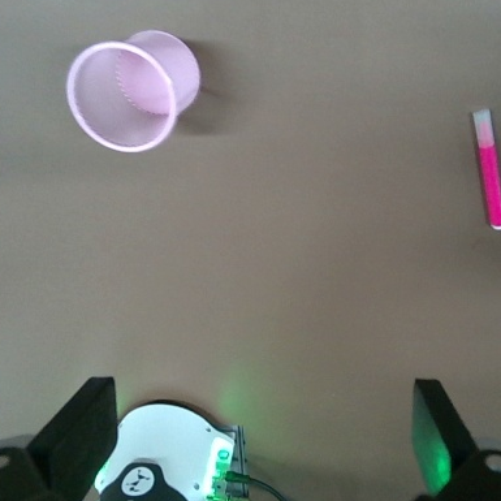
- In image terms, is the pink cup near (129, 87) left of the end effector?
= yes
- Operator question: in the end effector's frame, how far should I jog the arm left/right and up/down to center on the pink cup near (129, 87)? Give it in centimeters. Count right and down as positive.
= -15.2, -16.2
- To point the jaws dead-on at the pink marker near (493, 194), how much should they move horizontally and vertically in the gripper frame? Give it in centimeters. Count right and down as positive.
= 21.2, -5.7
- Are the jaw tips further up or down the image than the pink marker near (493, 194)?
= down
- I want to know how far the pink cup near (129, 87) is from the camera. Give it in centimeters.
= 48.8
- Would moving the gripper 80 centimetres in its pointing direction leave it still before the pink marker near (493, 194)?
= no
